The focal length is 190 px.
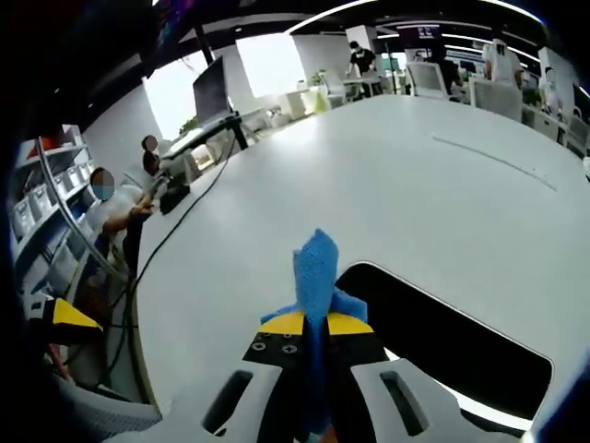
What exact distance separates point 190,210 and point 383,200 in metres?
0.34

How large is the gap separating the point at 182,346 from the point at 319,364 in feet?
0.48

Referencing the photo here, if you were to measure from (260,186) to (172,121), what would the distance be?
4271 millimetres

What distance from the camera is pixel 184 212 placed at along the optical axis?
1.119ft

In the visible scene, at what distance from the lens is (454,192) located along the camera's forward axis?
0.19 m

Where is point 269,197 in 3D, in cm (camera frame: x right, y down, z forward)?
(-5.5, -4.1, 27.7)

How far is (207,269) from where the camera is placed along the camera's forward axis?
203 mm

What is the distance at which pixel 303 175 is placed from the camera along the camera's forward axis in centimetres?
30.0

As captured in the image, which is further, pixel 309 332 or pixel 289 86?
pixel 289 86

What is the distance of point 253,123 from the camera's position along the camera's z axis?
4016 mm

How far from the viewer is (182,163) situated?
163.8cm

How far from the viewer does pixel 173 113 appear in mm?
2797

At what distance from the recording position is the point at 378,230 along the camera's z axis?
0.592 ft

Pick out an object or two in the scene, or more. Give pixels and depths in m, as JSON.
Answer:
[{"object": "blue cloth", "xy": [316, 271], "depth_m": 0.110}]

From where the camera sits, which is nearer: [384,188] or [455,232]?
[455,232]

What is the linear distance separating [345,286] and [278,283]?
6.0cm

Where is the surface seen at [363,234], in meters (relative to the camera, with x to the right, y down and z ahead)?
(0.054, 0.008, 0.182)

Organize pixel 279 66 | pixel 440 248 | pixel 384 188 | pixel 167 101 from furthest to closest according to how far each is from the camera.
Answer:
pixel 279 66
pixel 167 101
pixel 384 188
pixel 440 248
